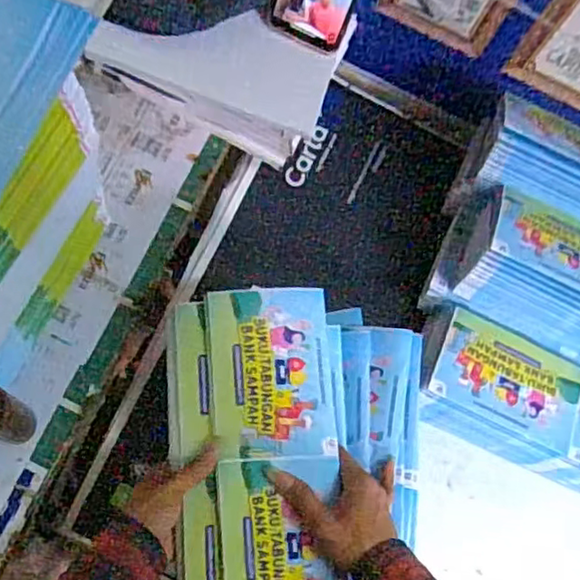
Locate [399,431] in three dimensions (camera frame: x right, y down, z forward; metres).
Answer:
(0.106, 0.145, 0.608)

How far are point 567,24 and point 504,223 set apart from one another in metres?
0.188

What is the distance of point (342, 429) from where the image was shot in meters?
0.597

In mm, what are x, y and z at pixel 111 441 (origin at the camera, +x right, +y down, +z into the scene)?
(-189, 164, 626)

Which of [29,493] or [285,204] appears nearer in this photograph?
[29,493]

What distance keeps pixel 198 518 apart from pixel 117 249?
30.2 cm

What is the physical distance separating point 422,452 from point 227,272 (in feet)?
0.983

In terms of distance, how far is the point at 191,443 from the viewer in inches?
21.23

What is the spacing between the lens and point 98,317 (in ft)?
2.094

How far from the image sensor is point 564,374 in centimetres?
68.0

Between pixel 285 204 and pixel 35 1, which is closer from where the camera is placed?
pixel 35 1

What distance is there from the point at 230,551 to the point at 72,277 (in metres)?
0.318

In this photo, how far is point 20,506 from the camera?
55.6 cm

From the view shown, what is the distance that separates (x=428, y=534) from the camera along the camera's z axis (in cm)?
66.7

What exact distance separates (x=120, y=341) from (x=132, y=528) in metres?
0.211

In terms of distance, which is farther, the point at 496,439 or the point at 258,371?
the point at 496,439

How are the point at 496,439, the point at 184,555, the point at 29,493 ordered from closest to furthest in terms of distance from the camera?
the point at 184,555 < the point at 29,493 < the point at 496,439

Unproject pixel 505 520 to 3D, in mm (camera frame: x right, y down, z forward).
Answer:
(236, 259, 675)

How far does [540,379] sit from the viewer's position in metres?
0.670

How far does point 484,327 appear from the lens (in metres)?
0.679

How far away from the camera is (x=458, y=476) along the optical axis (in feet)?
2.240

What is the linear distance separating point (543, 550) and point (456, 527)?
0.327 ft

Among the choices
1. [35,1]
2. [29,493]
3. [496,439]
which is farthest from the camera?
[496,439]
